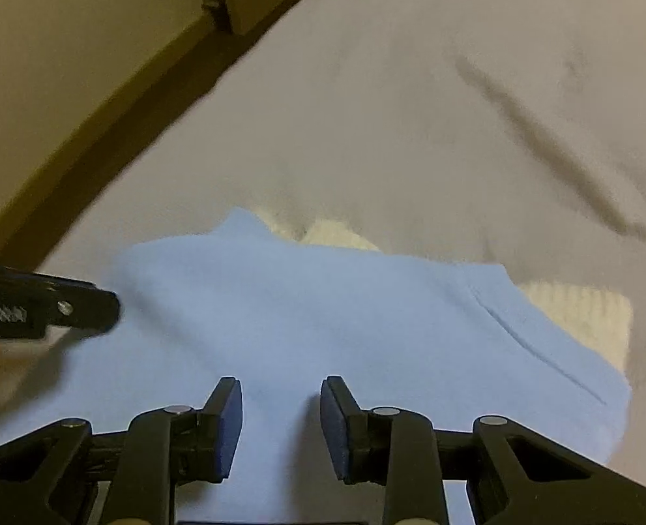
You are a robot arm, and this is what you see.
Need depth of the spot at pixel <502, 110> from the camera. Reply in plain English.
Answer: Along the camera's viewing axis, the spot at pixel <502, 110> is 33.8 cm out.
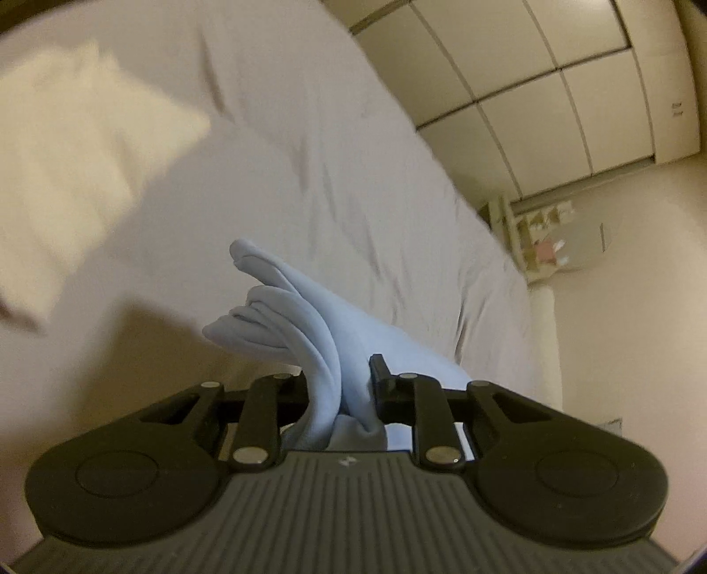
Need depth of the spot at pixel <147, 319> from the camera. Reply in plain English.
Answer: Along the camera's viewing axis, the spot at pixel <147, 319> is 29.1 cm out.
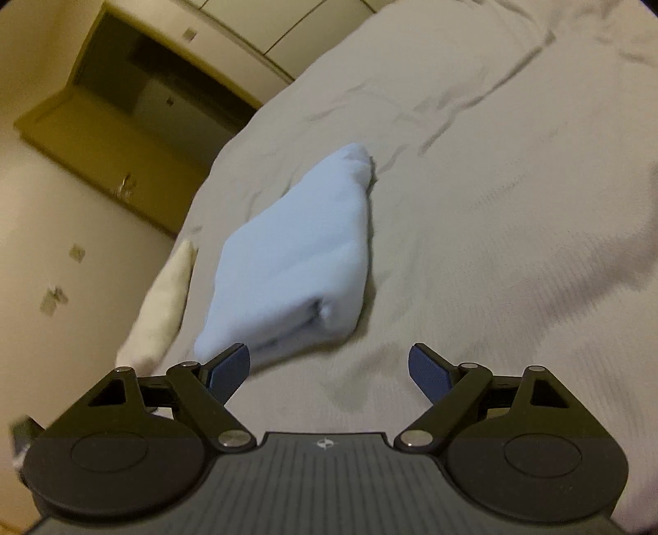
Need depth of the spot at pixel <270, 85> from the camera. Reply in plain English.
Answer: Along the camera's viewing axis, the spot at pixel <270, 85> is 172.3 cm out.
